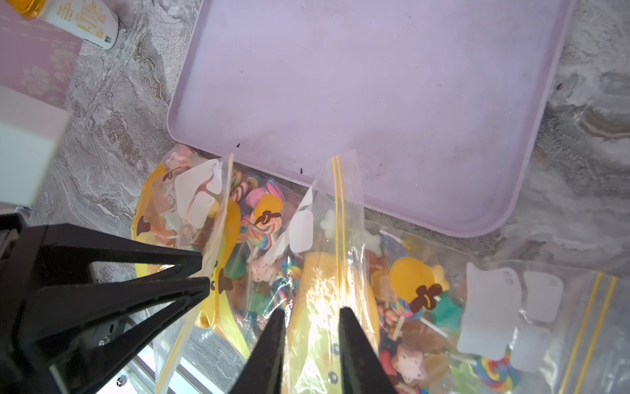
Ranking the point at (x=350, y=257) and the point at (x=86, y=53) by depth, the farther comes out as the point at (x=86, y=53).
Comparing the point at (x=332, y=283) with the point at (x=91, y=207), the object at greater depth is the point at (x=91, y=207).
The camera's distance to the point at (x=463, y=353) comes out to 16cm.
